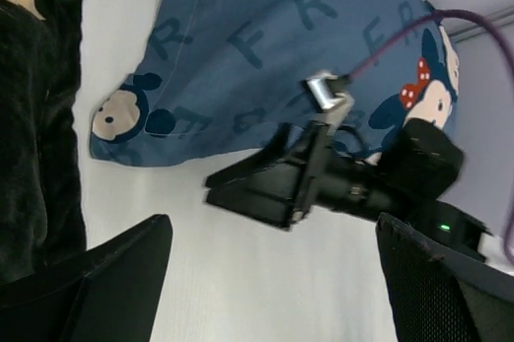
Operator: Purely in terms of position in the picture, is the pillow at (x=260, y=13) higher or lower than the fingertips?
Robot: In the picture, the pillow at (x=260, y=13) appears higher than the fingertips.
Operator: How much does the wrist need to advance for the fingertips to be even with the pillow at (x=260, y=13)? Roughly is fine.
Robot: Still 14 in.
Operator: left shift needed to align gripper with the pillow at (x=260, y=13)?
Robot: Yes.
